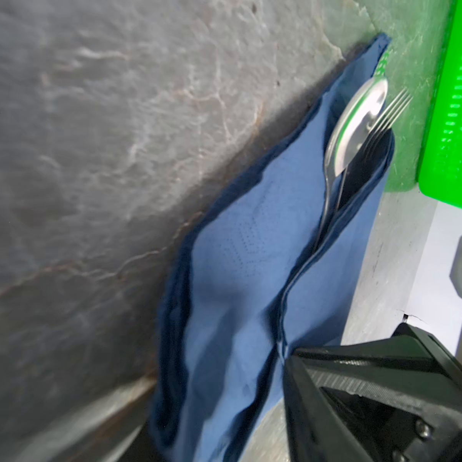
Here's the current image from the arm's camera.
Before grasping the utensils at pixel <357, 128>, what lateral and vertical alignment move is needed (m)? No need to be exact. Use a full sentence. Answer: In the plane at right angles to the fingers, the tool must move to align with the utensils at pixel <357, 128> by 0.06 m right and 0.07 m up.
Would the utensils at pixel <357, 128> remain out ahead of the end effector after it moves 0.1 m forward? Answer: No.
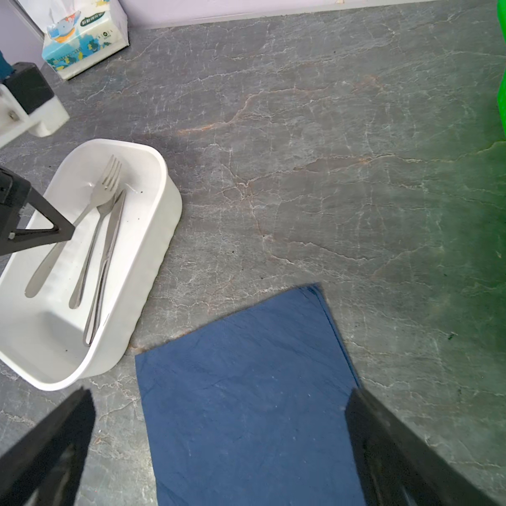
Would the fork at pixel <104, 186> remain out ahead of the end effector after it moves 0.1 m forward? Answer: Yes.
